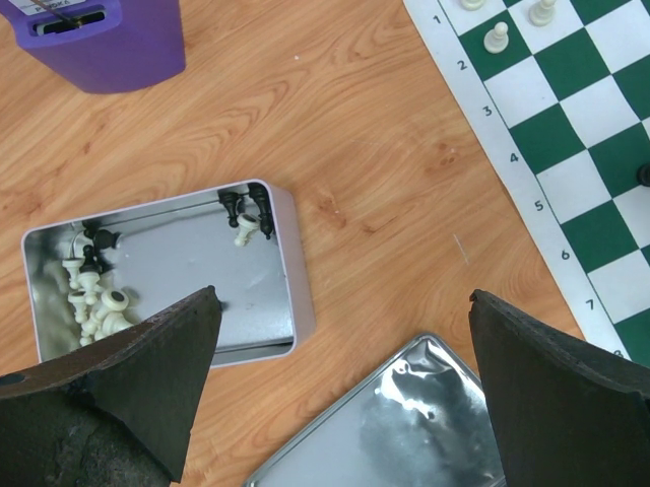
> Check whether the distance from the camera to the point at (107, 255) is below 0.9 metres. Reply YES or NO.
YES
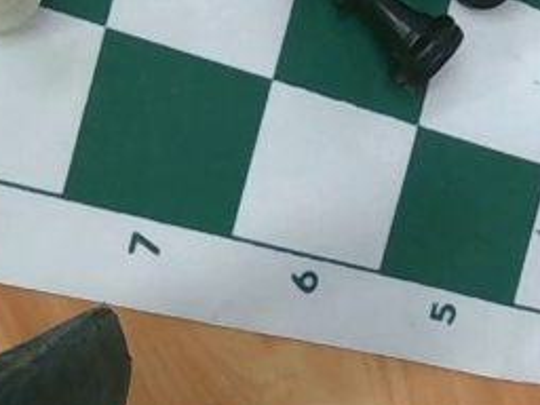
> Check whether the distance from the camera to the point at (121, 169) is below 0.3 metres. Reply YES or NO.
YES
